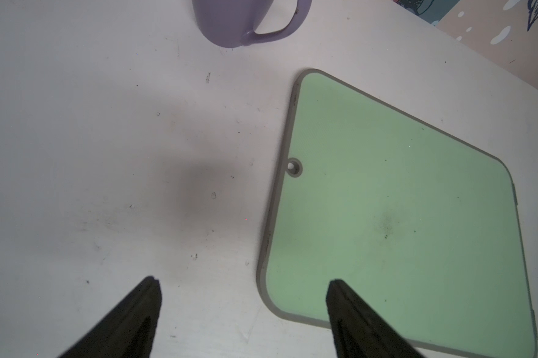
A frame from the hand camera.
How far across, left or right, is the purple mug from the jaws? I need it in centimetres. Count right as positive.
-1.5
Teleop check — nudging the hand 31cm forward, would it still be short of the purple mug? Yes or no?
No
